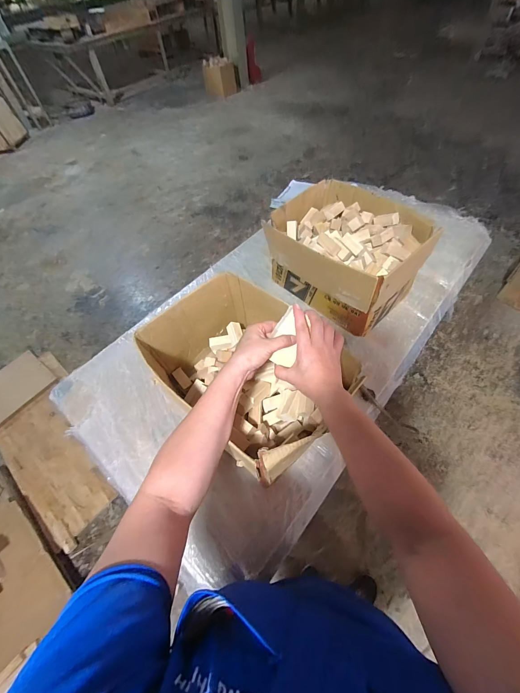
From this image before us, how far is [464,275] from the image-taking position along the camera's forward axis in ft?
3.002

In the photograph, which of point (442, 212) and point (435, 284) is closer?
point (435, 284)

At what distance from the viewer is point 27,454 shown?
141.2 cm

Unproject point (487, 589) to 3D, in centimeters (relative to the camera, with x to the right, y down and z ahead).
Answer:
(18.3, 19.6, 23.2)

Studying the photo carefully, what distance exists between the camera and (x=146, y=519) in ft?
1.017

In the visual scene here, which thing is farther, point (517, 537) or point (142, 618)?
point (517, 537)

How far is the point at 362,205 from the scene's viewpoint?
0.834 meters

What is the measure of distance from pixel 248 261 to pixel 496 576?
0.952 meters

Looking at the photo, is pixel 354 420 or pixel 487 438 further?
pixel 487 438

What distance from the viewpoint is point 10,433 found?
153.2 cm

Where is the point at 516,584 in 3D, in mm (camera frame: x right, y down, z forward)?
(926, 860, 1038)

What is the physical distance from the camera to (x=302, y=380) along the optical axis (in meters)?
0.457

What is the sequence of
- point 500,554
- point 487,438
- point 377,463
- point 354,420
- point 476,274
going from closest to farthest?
1. point 377,463
2. point 354,420
3. point 500,554
4. point 487,438
5. point 476,274

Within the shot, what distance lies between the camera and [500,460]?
129.1 centimetres

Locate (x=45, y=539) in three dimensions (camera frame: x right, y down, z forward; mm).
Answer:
(-854, 770, 1160)

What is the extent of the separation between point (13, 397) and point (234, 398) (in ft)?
6.169

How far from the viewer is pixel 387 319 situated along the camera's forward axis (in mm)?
821

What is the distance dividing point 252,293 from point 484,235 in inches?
36.06

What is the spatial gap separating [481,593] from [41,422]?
1842 millimetres

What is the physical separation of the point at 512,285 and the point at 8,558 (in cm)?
280.2

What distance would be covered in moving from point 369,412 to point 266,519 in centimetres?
33.2

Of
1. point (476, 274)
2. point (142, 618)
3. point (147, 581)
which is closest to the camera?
point (142, 618)

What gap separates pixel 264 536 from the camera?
1.813 ft
